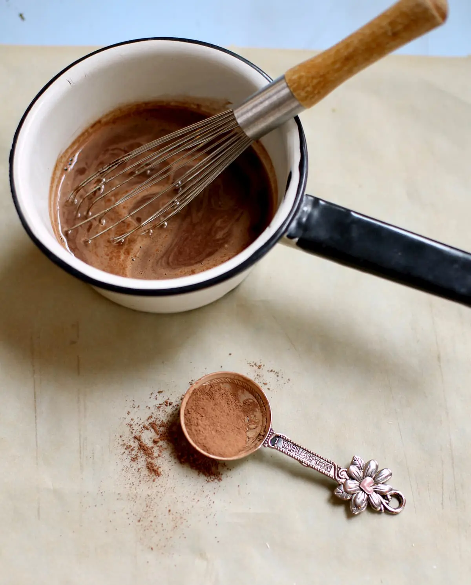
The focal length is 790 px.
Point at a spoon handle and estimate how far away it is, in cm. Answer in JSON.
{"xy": [347, 479], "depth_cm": 40.6}
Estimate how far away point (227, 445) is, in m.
0.403
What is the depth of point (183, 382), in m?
0.419
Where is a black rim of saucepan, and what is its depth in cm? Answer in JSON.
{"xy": [196, 285], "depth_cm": 35.3}
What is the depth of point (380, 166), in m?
0.461
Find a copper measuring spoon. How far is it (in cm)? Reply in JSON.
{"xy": [262, 434], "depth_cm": 40.6}
